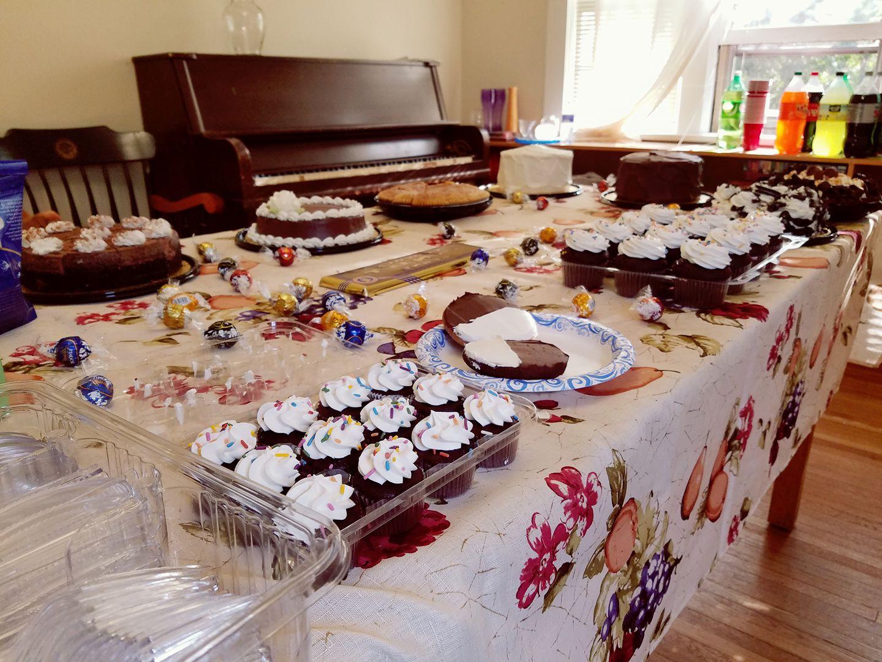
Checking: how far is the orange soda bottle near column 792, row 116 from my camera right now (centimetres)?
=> Depth: 323.7 centimetres.
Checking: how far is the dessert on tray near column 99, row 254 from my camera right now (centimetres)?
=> Depth: 152.8 centimetres.
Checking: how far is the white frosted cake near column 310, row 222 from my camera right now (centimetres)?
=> Depth: 181.3 centimetres.
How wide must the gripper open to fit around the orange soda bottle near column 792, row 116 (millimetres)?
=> Looks like 96 millimetres.
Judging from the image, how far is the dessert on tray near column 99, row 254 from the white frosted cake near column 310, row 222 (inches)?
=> They're about 17.0 inches apart.
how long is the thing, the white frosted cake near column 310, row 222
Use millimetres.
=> 237 millimetres.
